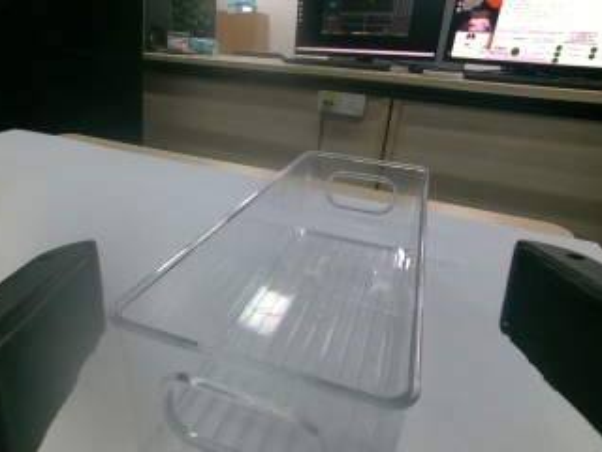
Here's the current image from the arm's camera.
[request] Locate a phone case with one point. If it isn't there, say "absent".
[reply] absent
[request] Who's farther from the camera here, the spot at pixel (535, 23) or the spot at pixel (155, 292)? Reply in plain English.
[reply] It would be the spot at pixel (535, 23).
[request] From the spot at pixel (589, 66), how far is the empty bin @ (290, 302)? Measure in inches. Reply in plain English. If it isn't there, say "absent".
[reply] I get 67.4 inches.
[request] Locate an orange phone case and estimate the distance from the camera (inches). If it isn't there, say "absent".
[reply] absent
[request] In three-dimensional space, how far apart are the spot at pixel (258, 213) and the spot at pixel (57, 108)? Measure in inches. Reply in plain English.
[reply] roughly 59.9 inches
